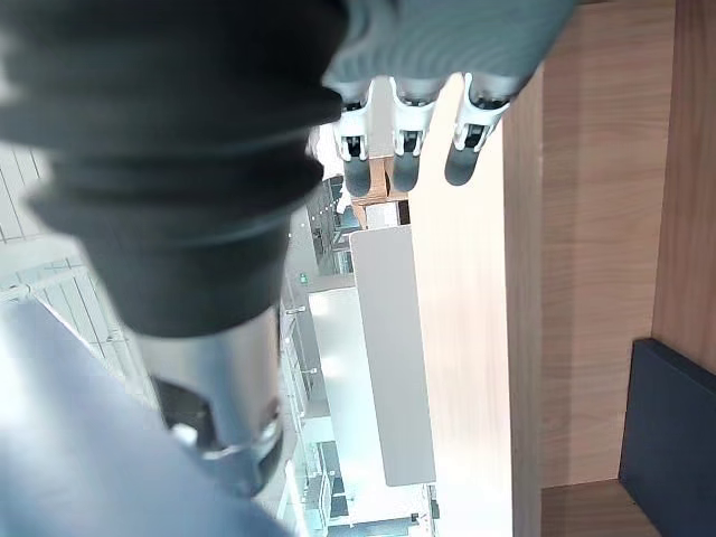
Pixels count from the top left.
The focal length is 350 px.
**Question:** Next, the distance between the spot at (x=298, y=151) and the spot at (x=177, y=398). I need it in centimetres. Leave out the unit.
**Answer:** 5.9

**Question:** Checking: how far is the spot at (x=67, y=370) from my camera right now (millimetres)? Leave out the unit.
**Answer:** 121

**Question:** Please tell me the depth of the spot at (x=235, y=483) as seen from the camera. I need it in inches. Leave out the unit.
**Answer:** 3.8

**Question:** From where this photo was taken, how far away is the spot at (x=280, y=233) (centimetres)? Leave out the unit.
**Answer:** 6.5

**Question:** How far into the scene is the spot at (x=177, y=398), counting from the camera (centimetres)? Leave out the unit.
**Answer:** 7.9

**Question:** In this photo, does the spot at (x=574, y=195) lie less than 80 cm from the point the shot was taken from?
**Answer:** Yes

